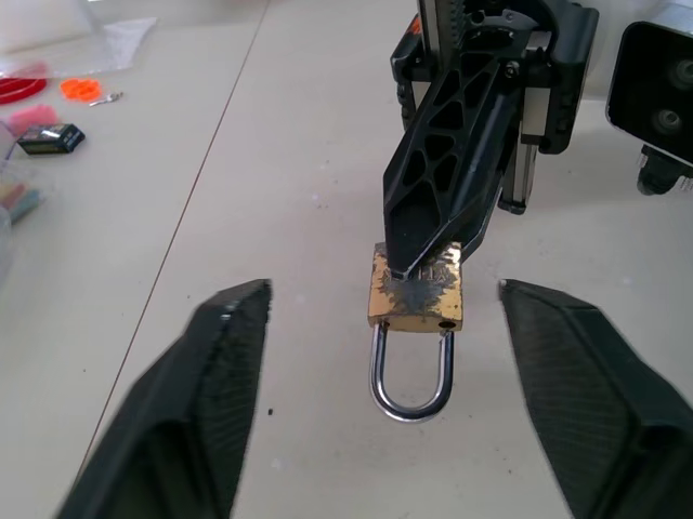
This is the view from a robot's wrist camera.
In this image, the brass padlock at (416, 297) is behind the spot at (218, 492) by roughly 4.3 centimeters.
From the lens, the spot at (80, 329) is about 25.9 centimeters away.
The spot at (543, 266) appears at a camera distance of 24.7 centimeters.
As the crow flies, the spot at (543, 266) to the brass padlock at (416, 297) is 16.7 centimeters.
